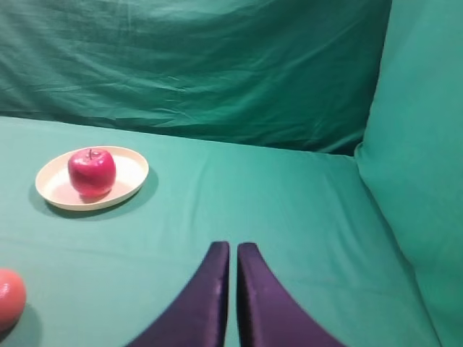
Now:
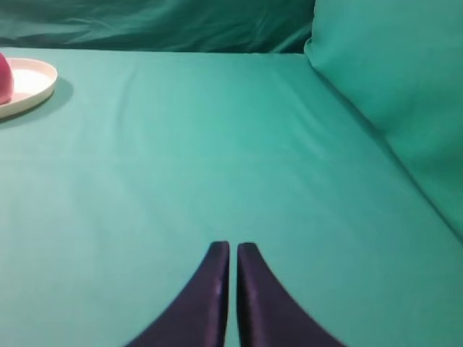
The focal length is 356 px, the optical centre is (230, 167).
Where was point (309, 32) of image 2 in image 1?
[361, 138]
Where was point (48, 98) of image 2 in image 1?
[139, 189]
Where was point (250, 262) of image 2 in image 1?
on the gripper
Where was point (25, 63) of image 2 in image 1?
[124, 152]
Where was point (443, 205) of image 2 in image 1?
out of view
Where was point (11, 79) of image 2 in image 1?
[115, 174]
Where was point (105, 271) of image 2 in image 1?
out of view
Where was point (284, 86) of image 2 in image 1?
[332, 195]
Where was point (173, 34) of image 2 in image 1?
[242, 127]
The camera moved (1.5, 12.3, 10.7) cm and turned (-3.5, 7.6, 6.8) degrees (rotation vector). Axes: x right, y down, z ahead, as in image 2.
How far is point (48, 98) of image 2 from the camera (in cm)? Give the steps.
Match in image 1: (139, 189)
Lens distortion: small
With the camera's turn undone = (139, 189) rotated by (3.5, -7.6, -6.8) degrees = (89, 182)
Shift in y = 182 − 98 = 84 px
Pixels from centre = 182 − 167 = 15 px
Depth = (focal length × move down − pixels from centre × move ahead) ÷ shift = (356 × 12.3 − 15 × 10.7) ÷ 84 = (4378.8 − 160.5) ÷ 84 = 4218.3 ÷ 84 = 50.2 cm
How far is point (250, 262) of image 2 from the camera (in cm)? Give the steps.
Match in image 1: it moves with the camera, so can't triangulate
Estimated depth ≈ 10.0 cm
